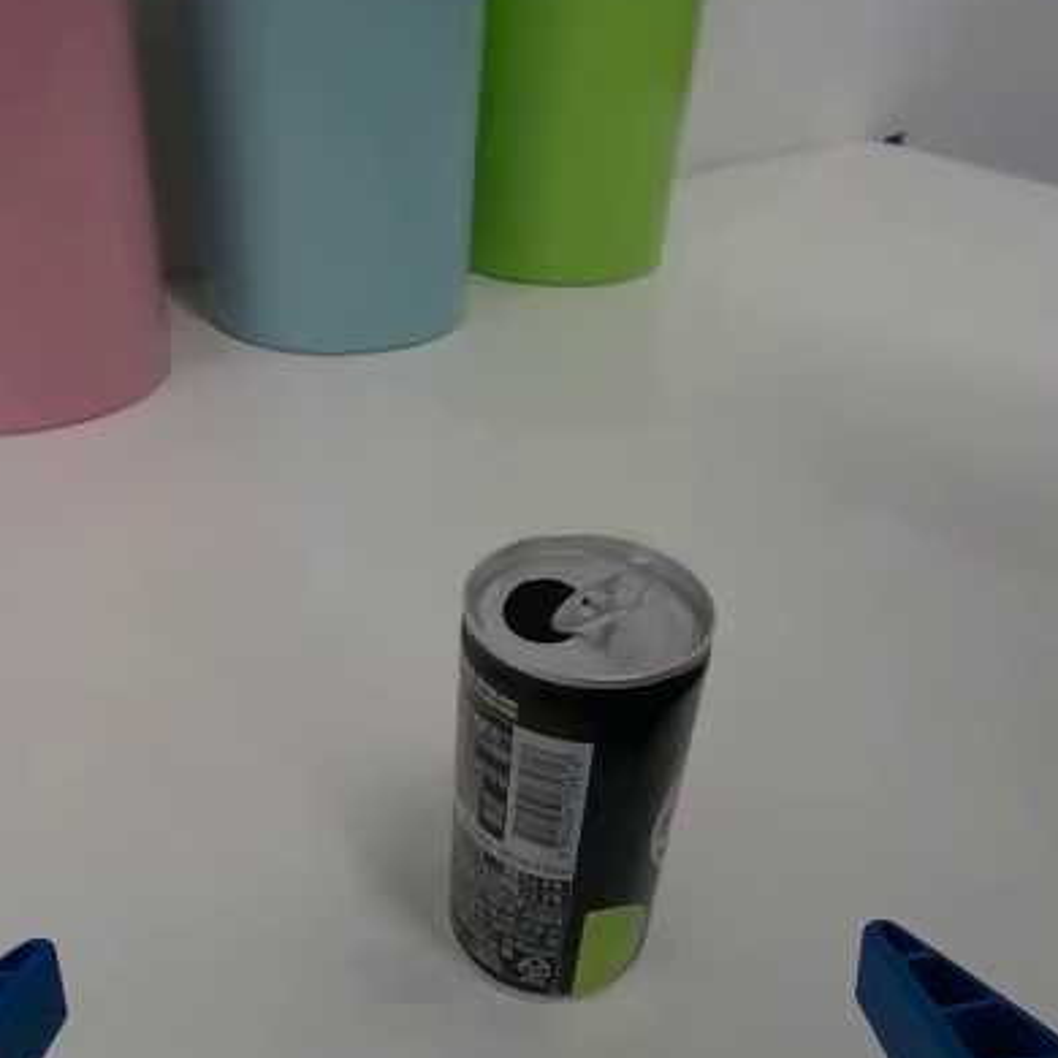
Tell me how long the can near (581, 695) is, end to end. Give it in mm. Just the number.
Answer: 112
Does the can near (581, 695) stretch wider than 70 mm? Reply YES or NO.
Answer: NO.
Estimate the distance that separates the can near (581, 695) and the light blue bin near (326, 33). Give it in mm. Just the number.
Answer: 395
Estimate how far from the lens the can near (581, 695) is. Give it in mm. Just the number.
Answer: 205
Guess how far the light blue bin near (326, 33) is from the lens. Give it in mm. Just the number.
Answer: 467
